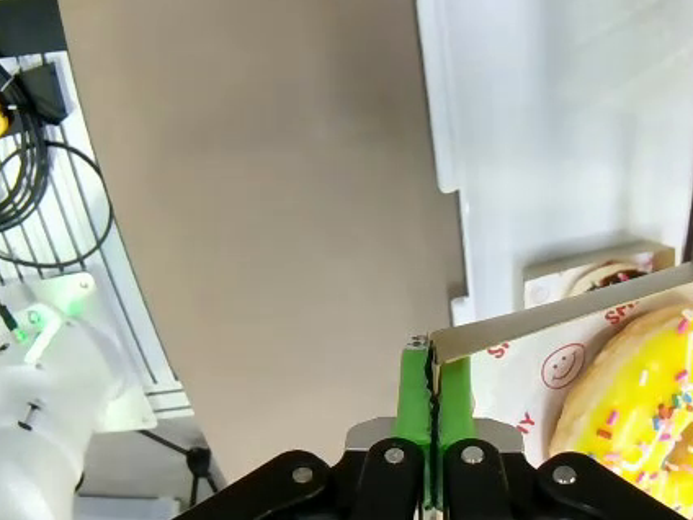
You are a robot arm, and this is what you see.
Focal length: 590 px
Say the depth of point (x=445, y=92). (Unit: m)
0.39 metres
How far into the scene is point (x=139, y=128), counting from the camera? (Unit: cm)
42 centimetres
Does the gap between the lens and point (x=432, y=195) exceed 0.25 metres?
Yes
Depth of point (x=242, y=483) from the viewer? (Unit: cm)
10 centimetres
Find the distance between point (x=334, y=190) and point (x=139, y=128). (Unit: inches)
6 inches
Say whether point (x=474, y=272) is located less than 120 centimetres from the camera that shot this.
Yes
